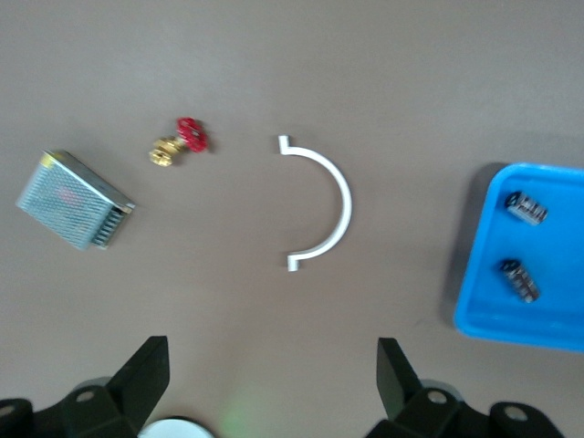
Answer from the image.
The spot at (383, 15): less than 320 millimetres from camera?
No.
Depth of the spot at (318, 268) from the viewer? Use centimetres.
Approximately 55.2 centimetres.
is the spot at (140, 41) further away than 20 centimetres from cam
Yes.
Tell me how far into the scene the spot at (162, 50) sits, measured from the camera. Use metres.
Approximately 0.480 metres.
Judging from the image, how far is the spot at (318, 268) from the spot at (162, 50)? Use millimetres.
Approximately 382 millimetres.
